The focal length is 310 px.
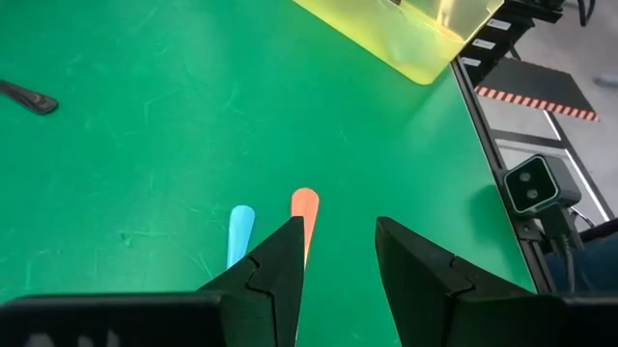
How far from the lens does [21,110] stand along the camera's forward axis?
0.770ft

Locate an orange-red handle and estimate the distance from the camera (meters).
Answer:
(304, 204), 0.249 meters

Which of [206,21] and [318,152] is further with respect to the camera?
[206,21]

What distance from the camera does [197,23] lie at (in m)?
0.338

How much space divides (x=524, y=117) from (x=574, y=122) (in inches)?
16.09

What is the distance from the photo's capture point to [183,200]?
8.98 inches

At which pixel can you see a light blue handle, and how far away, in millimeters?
(241, 228), 226 millimeters

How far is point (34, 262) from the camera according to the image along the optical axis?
0.607ft

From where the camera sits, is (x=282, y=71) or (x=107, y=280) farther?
(x=282, y=71)

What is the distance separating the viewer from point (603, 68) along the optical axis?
2.480m

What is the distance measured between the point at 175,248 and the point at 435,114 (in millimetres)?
298

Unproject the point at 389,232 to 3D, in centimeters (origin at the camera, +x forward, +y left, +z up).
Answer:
(9.1, -2.2, -1.6)

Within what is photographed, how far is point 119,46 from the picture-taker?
29.4 cm

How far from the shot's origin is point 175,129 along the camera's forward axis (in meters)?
0.258

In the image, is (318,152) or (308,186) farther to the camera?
(318,152)

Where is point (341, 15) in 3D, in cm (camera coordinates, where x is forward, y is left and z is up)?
(37.6, -3.5, 19.4)

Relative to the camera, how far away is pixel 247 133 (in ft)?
0.902

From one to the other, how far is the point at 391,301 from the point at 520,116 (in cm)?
222.4

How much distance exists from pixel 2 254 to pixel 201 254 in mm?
112
